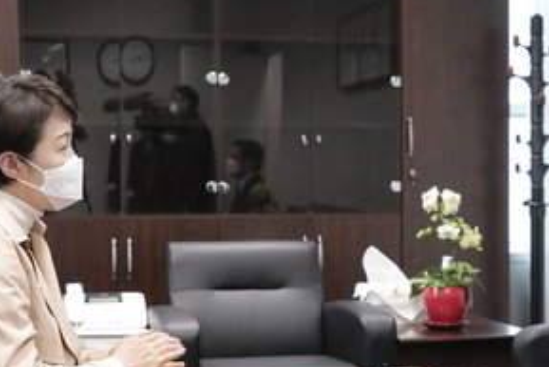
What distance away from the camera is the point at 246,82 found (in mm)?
5489

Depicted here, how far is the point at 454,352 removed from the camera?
4491 millimetres

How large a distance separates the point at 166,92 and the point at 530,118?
68.0 inches

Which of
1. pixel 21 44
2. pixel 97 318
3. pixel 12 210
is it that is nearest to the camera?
pixel 12 210

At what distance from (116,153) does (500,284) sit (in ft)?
6.17

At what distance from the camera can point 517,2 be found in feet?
21.1

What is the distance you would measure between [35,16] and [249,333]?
167 cm

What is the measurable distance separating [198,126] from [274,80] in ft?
1.33

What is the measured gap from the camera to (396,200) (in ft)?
18.3

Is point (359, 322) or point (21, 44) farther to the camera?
point (21, 44)

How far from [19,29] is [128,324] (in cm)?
155

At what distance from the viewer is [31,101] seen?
2.59m

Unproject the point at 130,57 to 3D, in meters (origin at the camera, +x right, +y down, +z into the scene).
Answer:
(-0.62, -0.54, 5.36)

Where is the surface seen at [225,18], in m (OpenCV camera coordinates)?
(-0.22, -0.73, 5.46)

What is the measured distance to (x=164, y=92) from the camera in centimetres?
540

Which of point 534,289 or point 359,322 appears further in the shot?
point 534,289

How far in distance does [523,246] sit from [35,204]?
4084 mm

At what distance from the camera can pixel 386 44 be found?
5.63 m

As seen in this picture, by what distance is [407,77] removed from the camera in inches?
220

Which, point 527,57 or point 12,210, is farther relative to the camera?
point 527,57

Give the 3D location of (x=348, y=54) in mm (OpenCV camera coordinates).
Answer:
(340, -591, 5619)

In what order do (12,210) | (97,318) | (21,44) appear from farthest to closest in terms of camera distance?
(21,44)
(97,318)
(12,210)

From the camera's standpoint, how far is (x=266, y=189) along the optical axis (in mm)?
5494
